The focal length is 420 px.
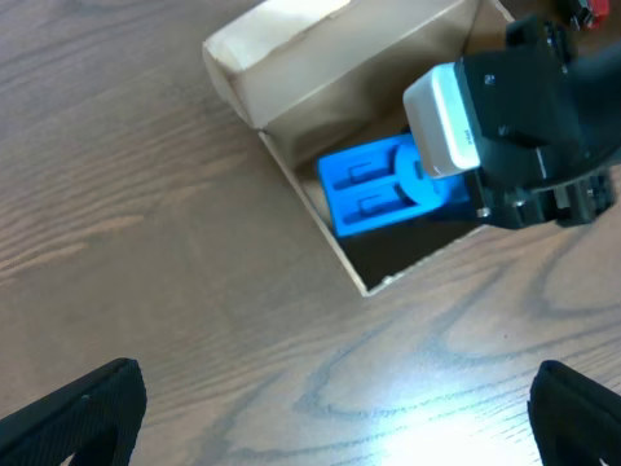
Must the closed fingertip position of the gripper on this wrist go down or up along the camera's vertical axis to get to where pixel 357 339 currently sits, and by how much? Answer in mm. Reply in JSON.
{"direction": "down", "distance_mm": 57}

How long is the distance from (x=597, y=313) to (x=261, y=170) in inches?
12.40

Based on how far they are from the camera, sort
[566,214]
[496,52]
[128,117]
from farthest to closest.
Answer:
[128,117]
[566,214]
[496,52]

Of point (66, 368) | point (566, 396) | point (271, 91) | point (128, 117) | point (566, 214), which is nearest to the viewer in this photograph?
point (566, 396)

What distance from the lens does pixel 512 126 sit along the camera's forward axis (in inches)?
6.03

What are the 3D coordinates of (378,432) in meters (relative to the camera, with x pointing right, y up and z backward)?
(0.056, -0.165, -0.343)

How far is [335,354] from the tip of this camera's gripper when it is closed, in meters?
0.273

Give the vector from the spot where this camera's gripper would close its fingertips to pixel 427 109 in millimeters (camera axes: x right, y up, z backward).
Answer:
(43, 83, -70)

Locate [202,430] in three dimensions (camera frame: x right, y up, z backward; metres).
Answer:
(-0.092, -0.170, -0.364)

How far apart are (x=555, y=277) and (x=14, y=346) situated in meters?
0.489

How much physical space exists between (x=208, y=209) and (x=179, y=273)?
0.065 m

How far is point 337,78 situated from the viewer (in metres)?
0.297

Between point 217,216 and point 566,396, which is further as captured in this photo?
point 217,216

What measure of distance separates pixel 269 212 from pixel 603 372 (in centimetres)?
31.0

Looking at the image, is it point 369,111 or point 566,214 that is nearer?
point 566,214

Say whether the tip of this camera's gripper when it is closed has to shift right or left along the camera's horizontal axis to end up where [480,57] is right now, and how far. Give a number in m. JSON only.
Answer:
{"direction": "right", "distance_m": 0.060}

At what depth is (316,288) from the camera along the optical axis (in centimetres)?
37.0

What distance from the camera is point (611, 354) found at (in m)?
0.326

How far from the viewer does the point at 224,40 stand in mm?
382

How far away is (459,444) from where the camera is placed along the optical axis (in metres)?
0.333

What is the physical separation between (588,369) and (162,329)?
0.364 meters

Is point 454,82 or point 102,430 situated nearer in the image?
point 102,430

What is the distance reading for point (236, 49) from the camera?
1.270ft

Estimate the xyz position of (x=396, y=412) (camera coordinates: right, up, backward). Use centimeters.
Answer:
(7.1, -14.8, -34.4)

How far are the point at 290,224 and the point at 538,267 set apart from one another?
0.715 feet

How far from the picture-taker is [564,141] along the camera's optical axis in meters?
0.164

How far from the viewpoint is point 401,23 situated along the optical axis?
0.999 ft
